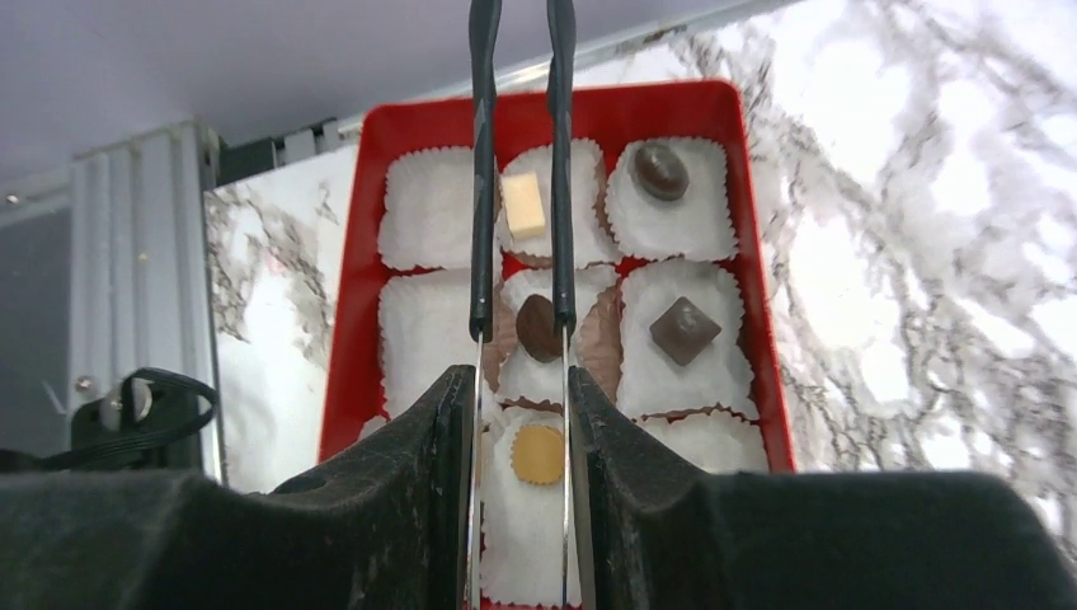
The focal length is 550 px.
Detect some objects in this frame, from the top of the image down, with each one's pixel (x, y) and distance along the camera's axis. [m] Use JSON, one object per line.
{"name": "red box", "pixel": [617, 117], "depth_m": 0.308}
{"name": "brown chocolate candy", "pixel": [658, 170], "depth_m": 0.310}
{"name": "white chocolate candy", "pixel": [526, 217], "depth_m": 0.313}
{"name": "white paper liner", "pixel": [427, 221], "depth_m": 0.315}
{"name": "white paper liner", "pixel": [696, 228], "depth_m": 0.305}
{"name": "white paper liner", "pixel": [592, 244], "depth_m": 0.303}
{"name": "white paper liner", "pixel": [423, 318], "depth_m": 0.309}
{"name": "brown chocolate candy", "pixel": [535, 324], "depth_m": 0.291}
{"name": "brown chocolate candy", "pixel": [682, 332], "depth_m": 0.278}
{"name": "white paper liner", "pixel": [521, 375], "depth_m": 0.288}
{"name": "white paper liner", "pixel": [650, 383], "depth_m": 0.282}
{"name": "white paper liner", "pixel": [718, 441], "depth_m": 0.264}
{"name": "round tan candy", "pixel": [537, 451], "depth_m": 0.266}
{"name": "white paper liner", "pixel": [522, 522], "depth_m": 0.268}

